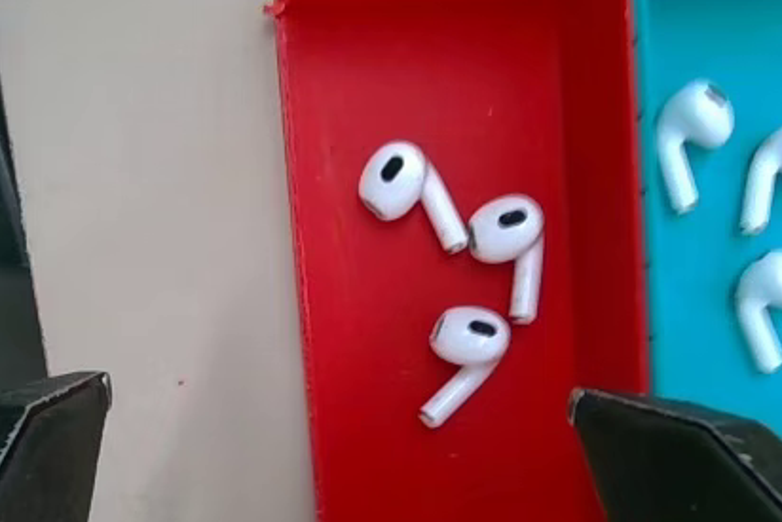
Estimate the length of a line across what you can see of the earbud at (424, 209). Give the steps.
Real size ≈ 3.2 cm
Endpoints: (372, 157), (462, 247)
Size in pixels = √((462 − 372)² + (247 − 157)²) = 127 px
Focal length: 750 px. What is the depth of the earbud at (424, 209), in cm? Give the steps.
Distance = focal length × real size ÷ size in pixels = 750 × 3.2 ÷ 127 = 18.9 cm
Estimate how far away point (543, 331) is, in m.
0.194
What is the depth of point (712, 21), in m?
0.190
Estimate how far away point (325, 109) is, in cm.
18.6
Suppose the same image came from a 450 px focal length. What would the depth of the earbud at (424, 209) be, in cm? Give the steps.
Distance = focal length × real size ÷ size in pixels = 450 × 3.2 ÷ 127 = 11.3 cm
